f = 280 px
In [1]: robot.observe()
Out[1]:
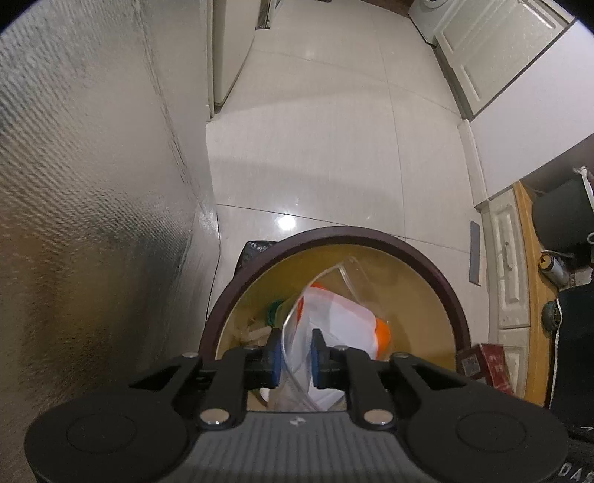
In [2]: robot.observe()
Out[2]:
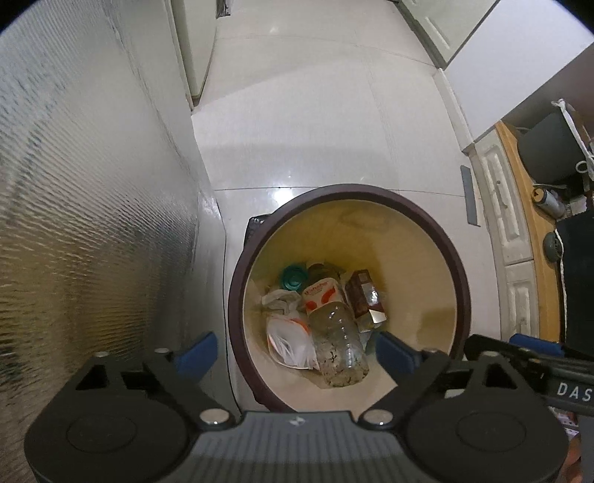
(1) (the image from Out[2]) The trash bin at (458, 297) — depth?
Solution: around 10.6 in
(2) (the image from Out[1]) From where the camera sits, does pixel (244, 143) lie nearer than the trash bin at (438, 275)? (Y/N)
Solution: N
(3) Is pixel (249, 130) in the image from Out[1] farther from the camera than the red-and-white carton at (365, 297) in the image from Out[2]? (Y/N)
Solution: Y
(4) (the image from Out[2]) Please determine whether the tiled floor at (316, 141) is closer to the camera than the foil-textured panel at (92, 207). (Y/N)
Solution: N
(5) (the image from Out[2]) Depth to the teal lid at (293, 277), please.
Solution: around 17.9 in
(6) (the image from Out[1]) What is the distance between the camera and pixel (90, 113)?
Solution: around 4.0 in
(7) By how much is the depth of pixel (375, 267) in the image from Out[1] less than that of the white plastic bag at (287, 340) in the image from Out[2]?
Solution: 5.1 in
